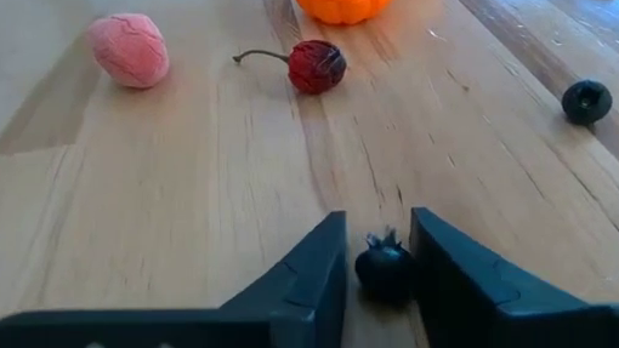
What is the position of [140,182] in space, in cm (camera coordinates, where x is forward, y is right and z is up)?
(13.7, -5.6, -0.3)

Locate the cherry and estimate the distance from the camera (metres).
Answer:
(316, 66), 0.155 metres

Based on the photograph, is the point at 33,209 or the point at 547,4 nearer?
the point at 33,209

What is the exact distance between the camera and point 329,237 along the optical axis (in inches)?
3.46

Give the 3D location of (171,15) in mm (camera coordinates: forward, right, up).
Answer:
(228, -78, 90)

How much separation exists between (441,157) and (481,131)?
21mm

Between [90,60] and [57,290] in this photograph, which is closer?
[57,290]

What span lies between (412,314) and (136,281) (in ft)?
0.240

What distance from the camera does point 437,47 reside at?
0.588 ft

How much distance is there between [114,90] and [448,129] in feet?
0.465

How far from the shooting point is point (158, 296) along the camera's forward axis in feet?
0.353

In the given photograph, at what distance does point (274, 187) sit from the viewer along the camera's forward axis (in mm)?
130

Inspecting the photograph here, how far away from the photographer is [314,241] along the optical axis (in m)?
0.085

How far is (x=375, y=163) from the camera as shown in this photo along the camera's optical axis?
13.2 centimetres

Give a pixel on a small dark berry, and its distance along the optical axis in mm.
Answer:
(381, 268), 97 mm

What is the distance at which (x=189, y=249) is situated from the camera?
4.60 inches

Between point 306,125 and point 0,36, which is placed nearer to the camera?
point 306,125

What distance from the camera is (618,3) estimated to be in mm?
197

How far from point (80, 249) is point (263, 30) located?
0.441 ft
